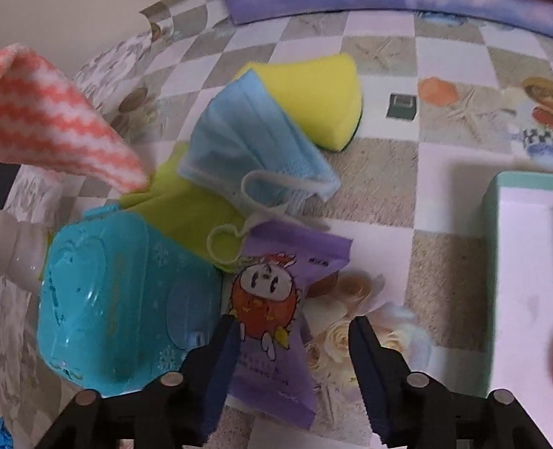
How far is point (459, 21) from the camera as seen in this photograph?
7.88 inches

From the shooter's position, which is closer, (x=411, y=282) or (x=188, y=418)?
(x=188, y=418)

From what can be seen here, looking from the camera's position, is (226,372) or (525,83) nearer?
(226,372)

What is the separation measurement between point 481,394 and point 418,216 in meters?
0.101

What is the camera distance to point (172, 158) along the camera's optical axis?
24.2 cm

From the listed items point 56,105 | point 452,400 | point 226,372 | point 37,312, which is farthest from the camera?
point 37,312

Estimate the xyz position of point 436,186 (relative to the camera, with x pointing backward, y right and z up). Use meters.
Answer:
(-0.157, 0.093, 0.023)

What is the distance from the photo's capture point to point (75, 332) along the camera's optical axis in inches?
3.90

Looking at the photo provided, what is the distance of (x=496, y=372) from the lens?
0.349 ft

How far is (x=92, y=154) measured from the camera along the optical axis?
18.5 cm

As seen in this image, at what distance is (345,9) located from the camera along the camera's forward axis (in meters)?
0.251

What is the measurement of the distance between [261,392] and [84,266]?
97 mm

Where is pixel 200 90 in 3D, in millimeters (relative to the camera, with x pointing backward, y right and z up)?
(-270, -76, 133)

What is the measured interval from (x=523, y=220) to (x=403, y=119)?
10.2 cm

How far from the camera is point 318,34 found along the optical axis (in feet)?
0.810

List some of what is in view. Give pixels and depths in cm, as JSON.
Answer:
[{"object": "turquoise wipes box", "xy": [110, 290], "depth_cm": 10.0}, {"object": "blue face mask", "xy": [251, 143], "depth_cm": 15.9}, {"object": "purple snack packet", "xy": [276, 304], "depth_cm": 13.0}, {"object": "yellow sponge", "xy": [315, 94], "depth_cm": 17.2}, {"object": "teal-rimmed white tray", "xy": [530, 197], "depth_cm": 12.3}, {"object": "green cloth", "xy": [184, 212], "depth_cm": 19.3}]

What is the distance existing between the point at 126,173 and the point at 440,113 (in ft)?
0.765

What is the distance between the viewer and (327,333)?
0.491ft
